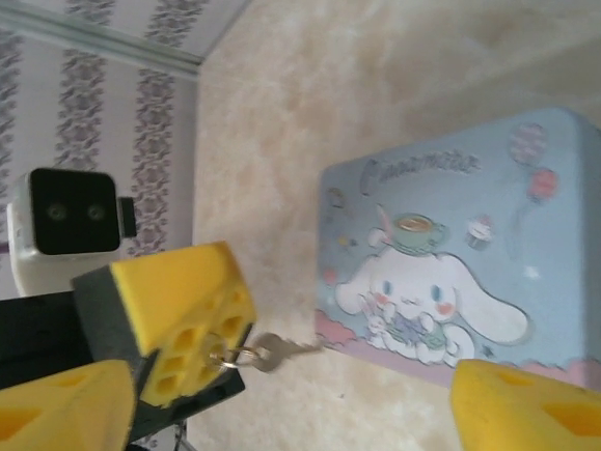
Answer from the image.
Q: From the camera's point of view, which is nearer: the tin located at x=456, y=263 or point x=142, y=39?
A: tin located at x=456, y=263
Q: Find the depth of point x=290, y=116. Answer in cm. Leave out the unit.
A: 49.5
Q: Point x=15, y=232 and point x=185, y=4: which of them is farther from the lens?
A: point x=185, y=4
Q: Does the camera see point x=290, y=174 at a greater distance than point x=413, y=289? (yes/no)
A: yes
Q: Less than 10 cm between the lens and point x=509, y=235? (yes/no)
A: no
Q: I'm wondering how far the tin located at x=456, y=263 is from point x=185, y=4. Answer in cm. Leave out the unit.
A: 68.1
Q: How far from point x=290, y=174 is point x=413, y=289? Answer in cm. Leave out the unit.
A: 28.7
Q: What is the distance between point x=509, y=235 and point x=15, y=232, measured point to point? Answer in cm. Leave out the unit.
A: 22.3
